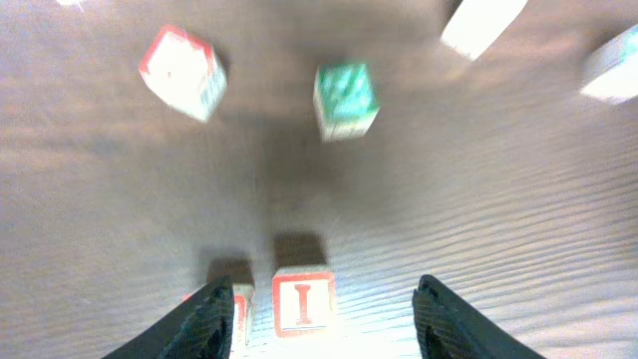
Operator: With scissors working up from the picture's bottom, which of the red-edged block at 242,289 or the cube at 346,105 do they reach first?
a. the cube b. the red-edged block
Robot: b.
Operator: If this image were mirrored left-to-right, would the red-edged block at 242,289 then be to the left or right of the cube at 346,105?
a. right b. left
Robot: a.
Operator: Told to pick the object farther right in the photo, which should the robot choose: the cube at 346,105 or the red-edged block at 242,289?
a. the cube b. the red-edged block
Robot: a.
